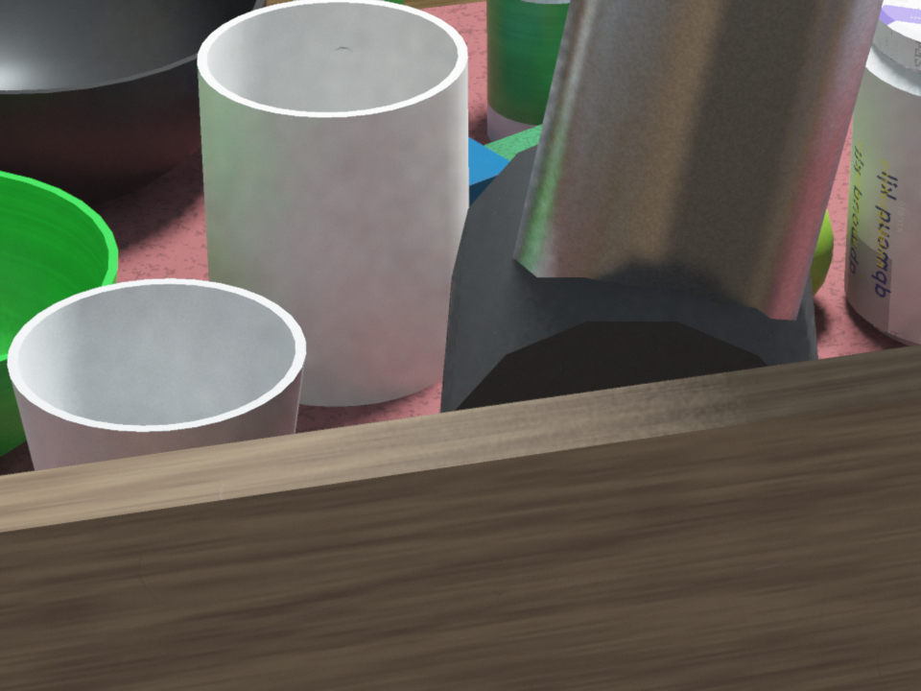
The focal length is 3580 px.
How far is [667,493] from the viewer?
0.723m

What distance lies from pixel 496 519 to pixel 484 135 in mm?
694

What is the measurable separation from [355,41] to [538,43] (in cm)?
12.3

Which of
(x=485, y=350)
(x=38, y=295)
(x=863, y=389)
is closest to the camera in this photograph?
(x=863, y=389)

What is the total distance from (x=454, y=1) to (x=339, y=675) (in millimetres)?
2513

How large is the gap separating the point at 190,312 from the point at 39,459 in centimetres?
7.6

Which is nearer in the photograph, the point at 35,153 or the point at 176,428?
the point at 176,428

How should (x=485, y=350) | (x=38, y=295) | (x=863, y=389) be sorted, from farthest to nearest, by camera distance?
(x=38, y=295) → (x=485, y=350) → (x=863, y=389)

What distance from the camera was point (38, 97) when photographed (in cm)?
127.1

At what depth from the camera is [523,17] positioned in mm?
1353

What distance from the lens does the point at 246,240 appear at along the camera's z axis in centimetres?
120.6

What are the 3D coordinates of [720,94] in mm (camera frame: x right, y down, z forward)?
(69, -67, 950)

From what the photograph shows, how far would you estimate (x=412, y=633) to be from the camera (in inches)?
28.52

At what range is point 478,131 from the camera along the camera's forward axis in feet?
4.604

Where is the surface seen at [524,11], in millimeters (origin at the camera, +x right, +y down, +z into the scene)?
(24, -126, 1351)

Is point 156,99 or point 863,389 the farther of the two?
point 156,99

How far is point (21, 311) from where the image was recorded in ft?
4.076

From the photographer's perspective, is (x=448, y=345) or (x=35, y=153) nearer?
(x=448, y=345)

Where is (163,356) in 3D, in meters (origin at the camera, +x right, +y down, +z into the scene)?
(-0.093, 0.003, 1.124)

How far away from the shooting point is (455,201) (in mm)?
1216

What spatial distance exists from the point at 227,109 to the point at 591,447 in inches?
19.45

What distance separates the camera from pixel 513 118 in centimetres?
137.7

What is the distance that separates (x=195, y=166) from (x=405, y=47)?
0.160 metres
